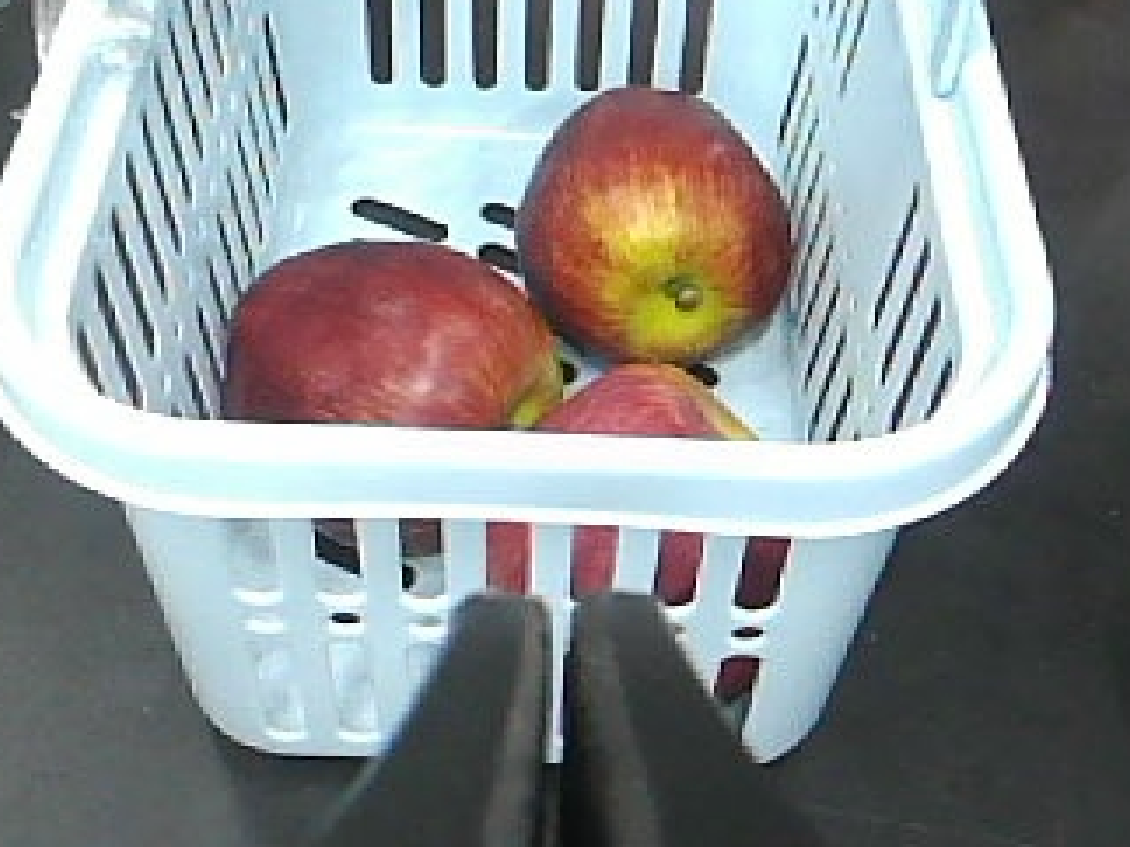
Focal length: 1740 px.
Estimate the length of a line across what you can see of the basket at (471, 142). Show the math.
Physical size: about 19.6 cm
Opposite edges: (20, 139), (1017, 147)
Apparent size = sqrt((1017 - 20)^2 + (147 - 139)^2) = 997 px
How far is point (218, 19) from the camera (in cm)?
44.5
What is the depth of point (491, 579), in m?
0.34
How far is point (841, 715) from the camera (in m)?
0.42
